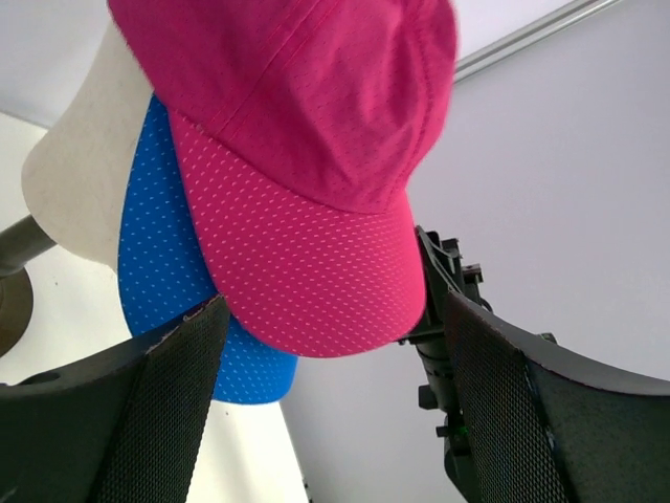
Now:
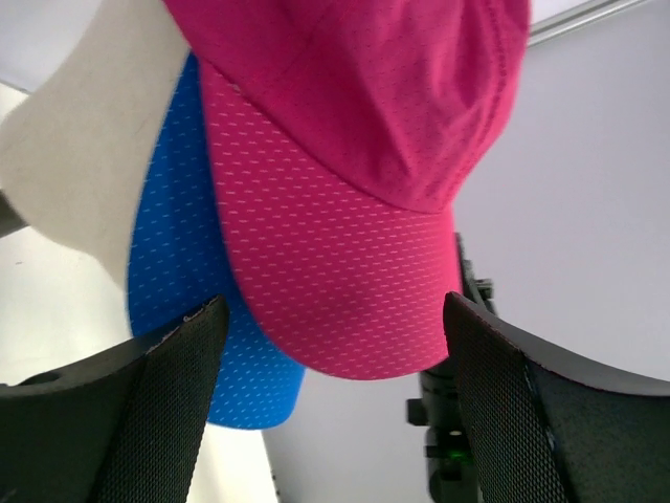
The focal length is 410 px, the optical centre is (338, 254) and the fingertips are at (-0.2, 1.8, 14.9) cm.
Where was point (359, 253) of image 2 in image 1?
[316, 252]
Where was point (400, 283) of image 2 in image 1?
[355, 274]
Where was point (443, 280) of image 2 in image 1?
[397, 269]
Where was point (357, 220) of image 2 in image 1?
[311, 225]
